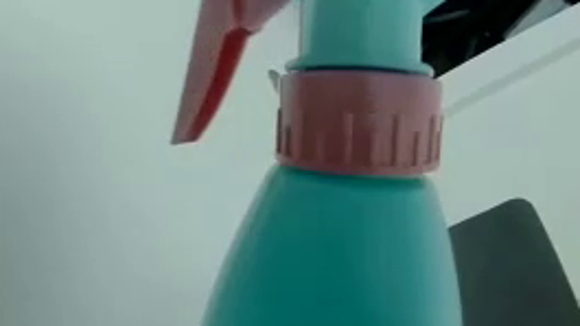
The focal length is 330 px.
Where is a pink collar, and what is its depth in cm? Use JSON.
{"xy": [362, 119], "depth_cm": 6.8}
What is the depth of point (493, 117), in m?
0.62
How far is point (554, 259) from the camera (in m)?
0.26
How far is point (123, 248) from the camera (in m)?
0.21
